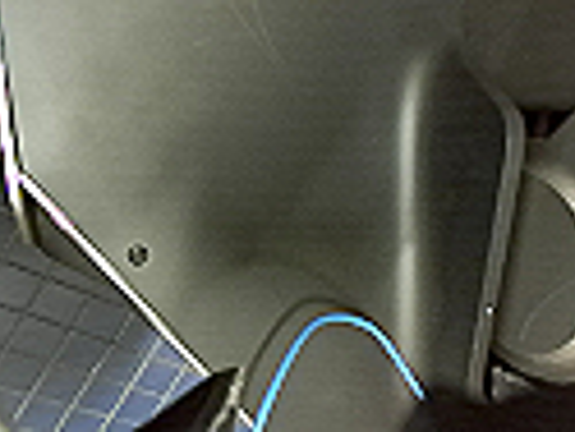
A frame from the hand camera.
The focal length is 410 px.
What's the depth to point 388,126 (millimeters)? 220mm
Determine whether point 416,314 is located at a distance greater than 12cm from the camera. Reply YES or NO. YES
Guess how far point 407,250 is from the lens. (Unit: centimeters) 23.0cm
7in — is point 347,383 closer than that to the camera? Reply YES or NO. NO
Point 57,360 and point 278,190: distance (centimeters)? 45.5cm
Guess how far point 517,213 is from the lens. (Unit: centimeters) 20.2cm
